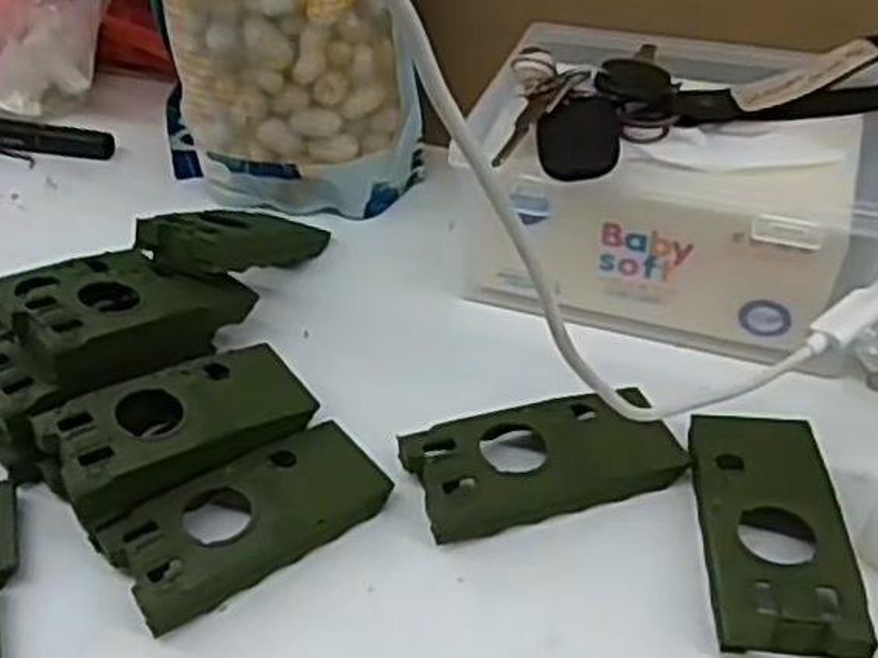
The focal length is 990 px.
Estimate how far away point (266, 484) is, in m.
0.365
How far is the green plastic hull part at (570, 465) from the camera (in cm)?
38.8
